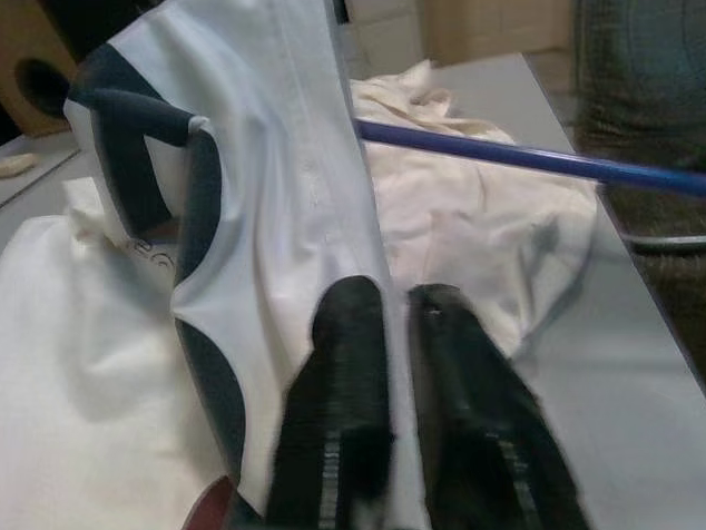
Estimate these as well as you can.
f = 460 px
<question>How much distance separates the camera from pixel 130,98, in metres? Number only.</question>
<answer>0.178</answer>
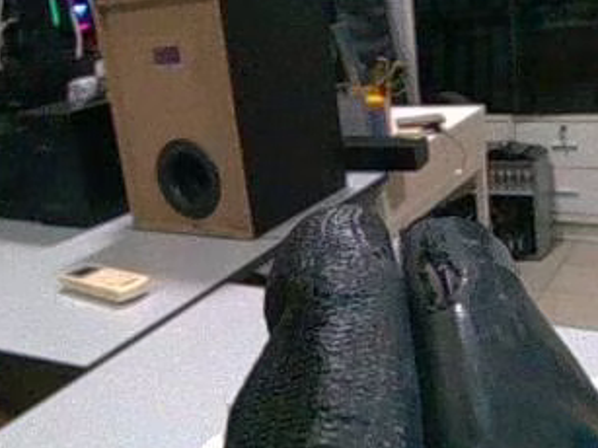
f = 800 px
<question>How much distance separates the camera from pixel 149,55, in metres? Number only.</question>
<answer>1.053</answer>
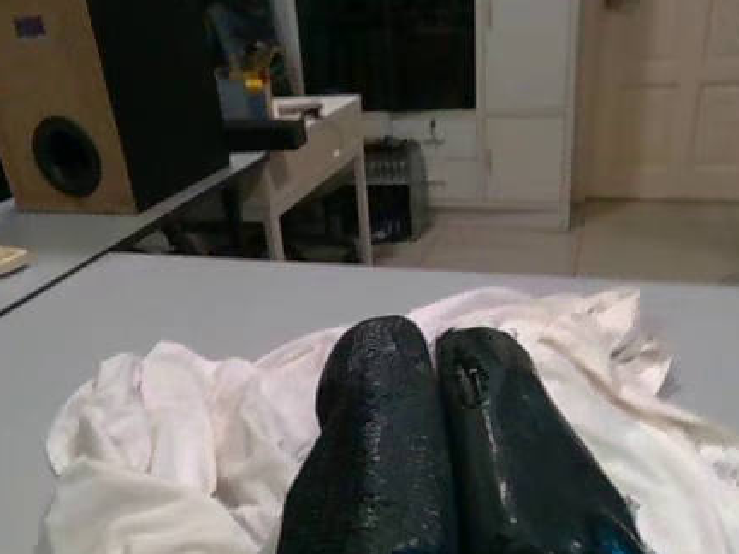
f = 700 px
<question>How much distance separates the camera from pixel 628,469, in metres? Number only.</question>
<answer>0.399</answer>
